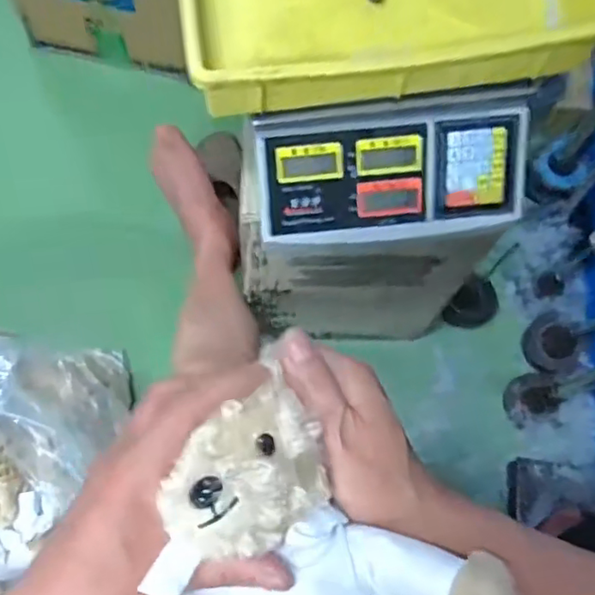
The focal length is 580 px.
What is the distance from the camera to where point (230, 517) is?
24.7 cm

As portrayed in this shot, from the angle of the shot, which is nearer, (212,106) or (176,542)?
(176,542)

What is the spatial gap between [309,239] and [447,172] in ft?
0.48

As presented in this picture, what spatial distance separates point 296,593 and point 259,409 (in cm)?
9.3

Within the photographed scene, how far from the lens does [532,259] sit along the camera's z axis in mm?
1071

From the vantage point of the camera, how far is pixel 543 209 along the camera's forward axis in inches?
42.49

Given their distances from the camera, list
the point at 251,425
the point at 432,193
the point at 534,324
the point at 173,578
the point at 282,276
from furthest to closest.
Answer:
the point at 534,324 → the point at 282,276 → the point at 432,193 → the point at 251,425 → the point at 173,578

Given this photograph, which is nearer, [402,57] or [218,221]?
[402,57]

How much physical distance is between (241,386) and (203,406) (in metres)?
0.02

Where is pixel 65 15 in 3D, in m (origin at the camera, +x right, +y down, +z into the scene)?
(-0.410, -0.481, 1.082)

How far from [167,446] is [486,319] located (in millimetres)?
823

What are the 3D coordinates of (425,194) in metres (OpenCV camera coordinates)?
(0.122, -0.095, 0.610)

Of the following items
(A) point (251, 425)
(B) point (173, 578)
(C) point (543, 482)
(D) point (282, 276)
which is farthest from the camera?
(C) point (543, 482)

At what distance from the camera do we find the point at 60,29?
3.637 ft

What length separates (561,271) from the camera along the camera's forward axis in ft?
3.40

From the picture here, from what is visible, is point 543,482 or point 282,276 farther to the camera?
point 543,482

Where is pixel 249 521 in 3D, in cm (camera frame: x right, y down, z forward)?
(-2.2, 10.1, 24.9)

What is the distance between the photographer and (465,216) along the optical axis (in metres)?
0.63

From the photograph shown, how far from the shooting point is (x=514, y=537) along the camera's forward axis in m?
0.30

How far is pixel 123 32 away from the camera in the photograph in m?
1.10

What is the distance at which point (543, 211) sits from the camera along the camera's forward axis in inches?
41.97

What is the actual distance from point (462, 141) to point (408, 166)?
55mm

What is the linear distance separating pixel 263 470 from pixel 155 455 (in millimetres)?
56
